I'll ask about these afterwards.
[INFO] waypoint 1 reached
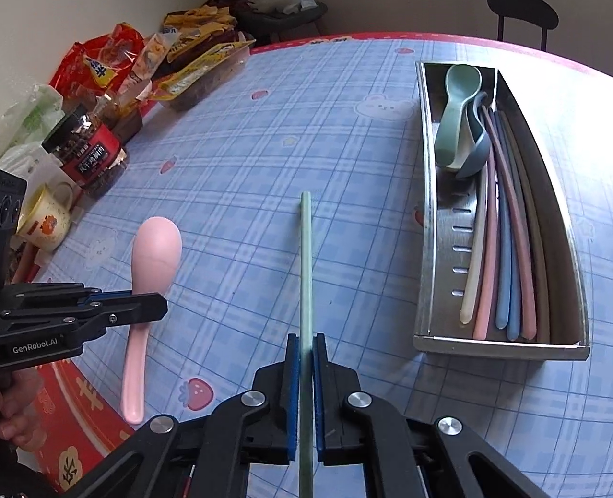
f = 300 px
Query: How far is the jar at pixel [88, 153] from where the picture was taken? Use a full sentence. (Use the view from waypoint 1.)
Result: As far as I can tell, the jar at pixel [88, 153] is 33.4 centimeters from the camera.
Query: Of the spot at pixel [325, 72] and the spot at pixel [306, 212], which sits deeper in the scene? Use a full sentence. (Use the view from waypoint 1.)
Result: Of the spot at pixel [325, 72] and the spot at pixel [306, 212], the camera is farther from the spot at pixel [325, 72].
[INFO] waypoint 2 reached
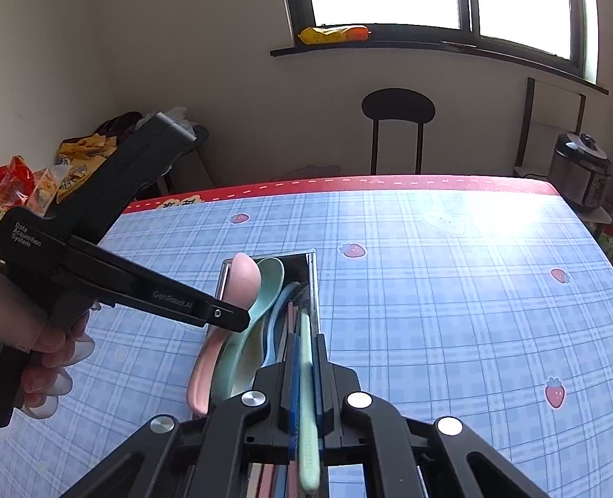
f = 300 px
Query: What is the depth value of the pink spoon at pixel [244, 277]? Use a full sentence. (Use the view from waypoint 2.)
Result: The camera sees the pink spoon at pixel [244, 277] at a depth of 22.9 centimeters.
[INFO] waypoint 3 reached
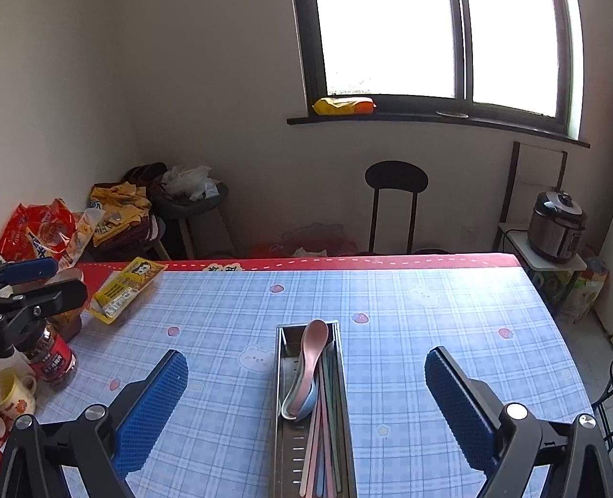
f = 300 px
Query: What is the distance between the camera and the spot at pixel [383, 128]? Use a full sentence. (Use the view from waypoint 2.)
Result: The spot at pixel [383, 128] lies at roughly 106.9 centimeters from the camera.
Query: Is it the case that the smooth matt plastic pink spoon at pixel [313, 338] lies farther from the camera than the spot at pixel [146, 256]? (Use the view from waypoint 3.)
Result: No.
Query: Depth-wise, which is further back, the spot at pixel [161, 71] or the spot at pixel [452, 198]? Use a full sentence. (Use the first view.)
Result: Of the spot at pixel [161, 71] and the spot at pixel [452, 198], the one with the larger depth is the spot at pixel [161, 71].
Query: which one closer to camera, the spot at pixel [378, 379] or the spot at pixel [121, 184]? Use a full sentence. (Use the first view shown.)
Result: Between the spot at pixel [378, 379] and the spot at pixel [121, 184], the lens is nearest to the spot at pixel [378, 379].
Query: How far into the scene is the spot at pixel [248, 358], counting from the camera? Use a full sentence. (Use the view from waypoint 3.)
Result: The spot at pixel [248, 358] lies at roughly 45.4 centimeters from the camera.
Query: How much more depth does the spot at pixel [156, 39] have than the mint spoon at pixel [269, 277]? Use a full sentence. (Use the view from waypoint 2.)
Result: How much farther the spot at pixel [156, 39] is than the mint spoon at pixel [269, 277] from the camera: 59.6 centimeters.
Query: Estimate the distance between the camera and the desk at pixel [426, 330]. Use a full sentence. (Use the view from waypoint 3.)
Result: The desk at pixel [426, 330] is at a depth of 45.8 centimeters.
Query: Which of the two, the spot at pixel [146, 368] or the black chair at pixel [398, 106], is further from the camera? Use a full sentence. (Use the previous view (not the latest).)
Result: Ranking the spot at pixel [146, 368] and the black chair at pixel [398, 106] by depth, the farther comes out as the black chair at pixel [398, 106].
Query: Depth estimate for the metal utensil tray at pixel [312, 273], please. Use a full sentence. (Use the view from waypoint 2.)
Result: From the lens, the metal utensil tray at pixel [312, 273] is about 27.0 centimeters away.
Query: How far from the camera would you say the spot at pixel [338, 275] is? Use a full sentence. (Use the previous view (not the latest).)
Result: The spot at pixel [338, 275] sits 32.0 centimeters from the camera.
